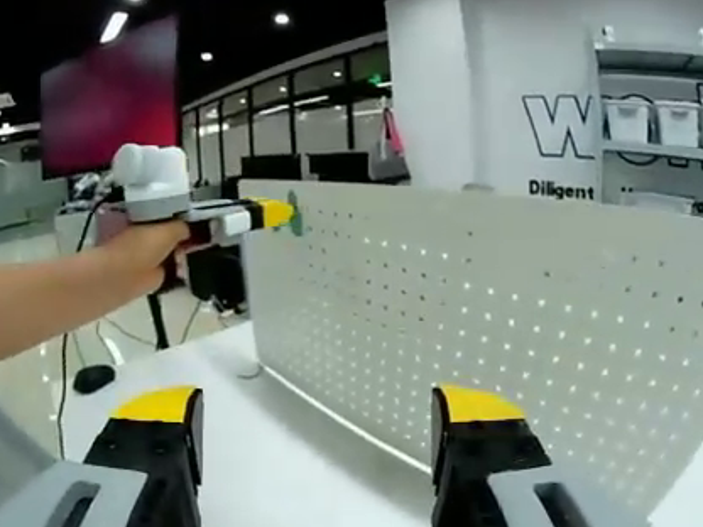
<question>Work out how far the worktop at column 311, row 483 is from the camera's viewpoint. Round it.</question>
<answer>Around 0.41 m.</answer>
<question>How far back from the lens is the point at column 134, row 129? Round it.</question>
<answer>Around 0.67 m.</answer>
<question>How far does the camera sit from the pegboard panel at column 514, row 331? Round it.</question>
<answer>Around 0.31 m.</answer>
